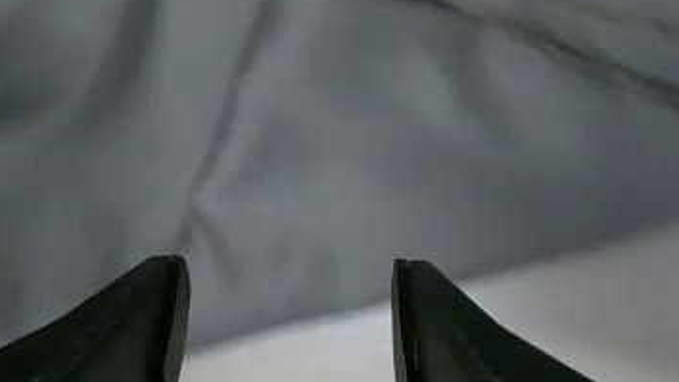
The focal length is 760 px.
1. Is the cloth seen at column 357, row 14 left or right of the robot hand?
Right.
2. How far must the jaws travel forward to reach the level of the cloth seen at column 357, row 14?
116 millimeters.
